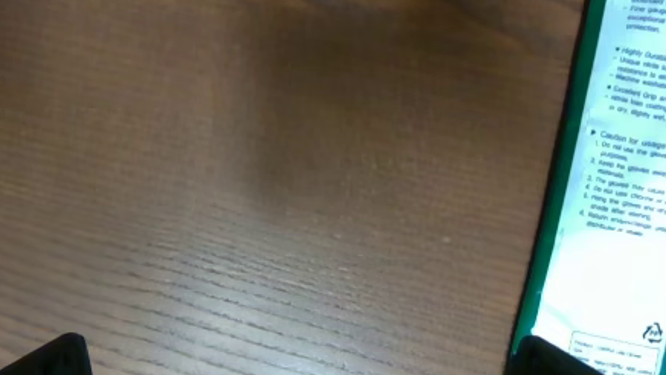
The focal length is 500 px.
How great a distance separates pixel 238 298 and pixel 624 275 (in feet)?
0.505

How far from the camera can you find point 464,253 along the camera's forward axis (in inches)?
8.26

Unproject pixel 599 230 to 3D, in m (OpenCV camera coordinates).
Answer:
(0.104, 0.017, 0.201)

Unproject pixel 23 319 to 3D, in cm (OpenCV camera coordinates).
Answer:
(-13.6, 5.8, 20.5)

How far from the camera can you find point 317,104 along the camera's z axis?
0.206 m

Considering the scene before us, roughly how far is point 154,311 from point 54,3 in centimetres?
13.8

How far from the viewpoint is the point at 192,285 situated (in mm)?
207

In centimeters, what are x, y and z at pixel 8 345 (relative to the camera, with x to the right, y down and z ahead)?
(-14.3, 7.0, 20.6)

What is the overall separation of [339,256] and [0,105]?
159 millimetres

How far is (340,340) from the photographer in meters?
0.210

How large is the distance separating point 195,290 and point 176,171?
0.051 metres

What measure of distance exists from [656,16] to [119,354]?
0.843ft

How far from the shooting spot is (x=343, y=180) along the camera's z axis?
0.207 meters

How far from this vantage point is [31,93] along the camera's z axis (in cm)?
20.2

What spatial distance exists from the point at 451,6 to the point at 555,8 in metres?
0.042

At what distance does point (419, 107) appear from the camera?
8.15 inches

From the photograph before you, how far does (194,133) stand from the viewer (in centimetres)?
20.5

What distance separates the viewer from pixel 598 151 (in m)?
0.200
